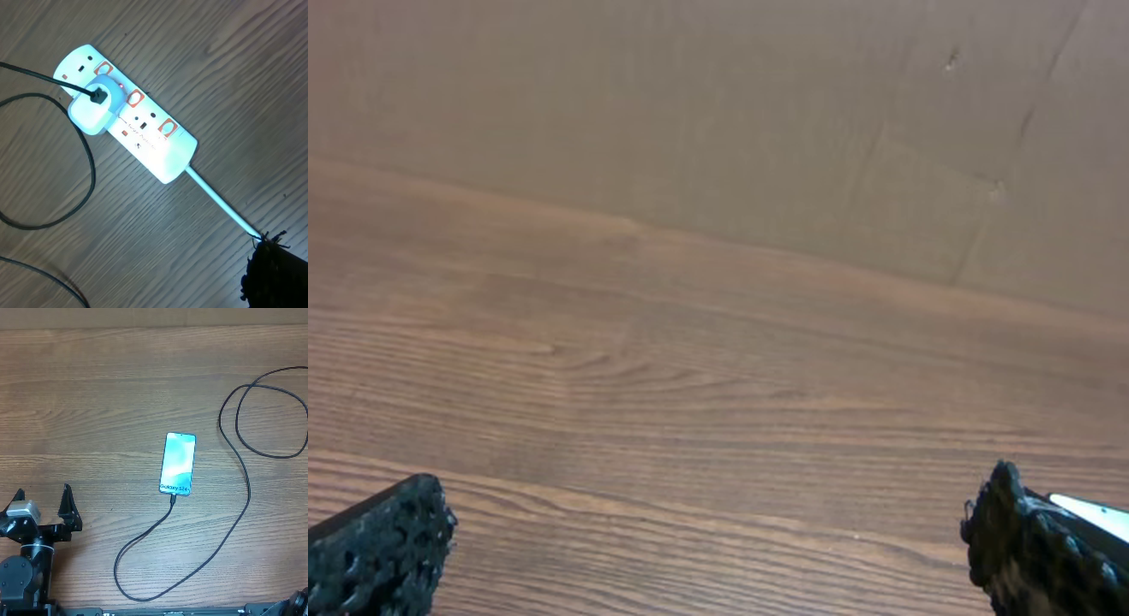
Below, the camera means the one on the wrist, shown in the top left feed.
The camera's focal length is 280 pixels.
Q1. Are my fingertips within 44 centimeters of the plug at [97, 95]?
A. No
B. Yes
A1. B

